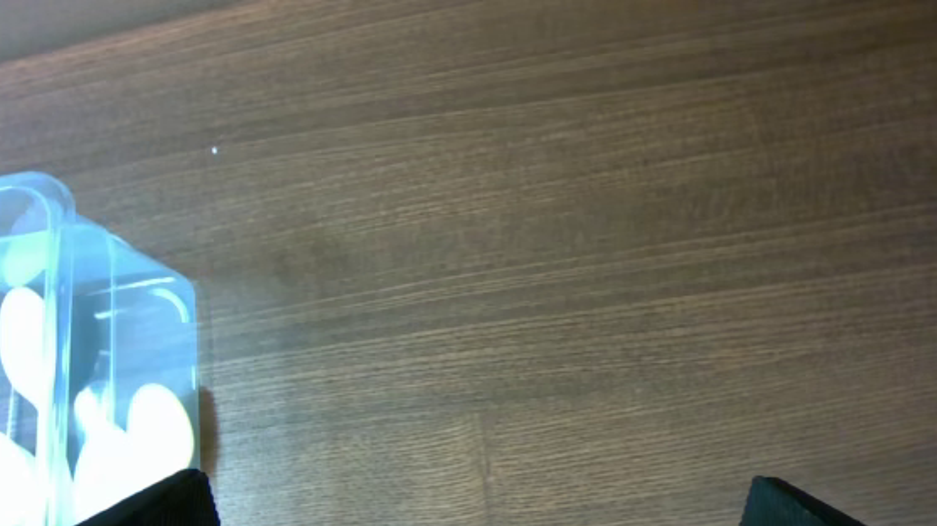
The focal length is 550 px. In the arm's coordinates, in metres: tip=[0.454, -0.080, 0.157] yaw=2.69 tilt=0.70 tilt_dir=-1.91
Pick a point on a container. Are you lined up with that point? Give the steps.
Container: at (69, 311)
Going straight down, the gripper lands at: (512, 468)
Gap right in the image: about -0.163 m
Gap up in the image: about 0.057 m
Image right, in the arm's axes = (cos(yaw), sin(yaw)) = (cos(2.69), sin(2.69)) = (-0.900, 0.436)
Image up, in the arm's axes = (-sin(yaw), cos(yaw)) = (-0.436, -0.900)
Move = gap right * image right + gap up * image up = -0.163 * (-0.900, 0.436) + 0.057 * (-0.436, -0.900) = (0.122, -0.122) m
New position = tip + move = (0.454, -0.080) + (0.122, -0.122) = (0.576, -0.202) m
Distance to move = sqrt(0.122^2 + (-0.122)^2) = 0.173 m
Lined up (within 0.02 m)? 0.173 >= 0.02, so no
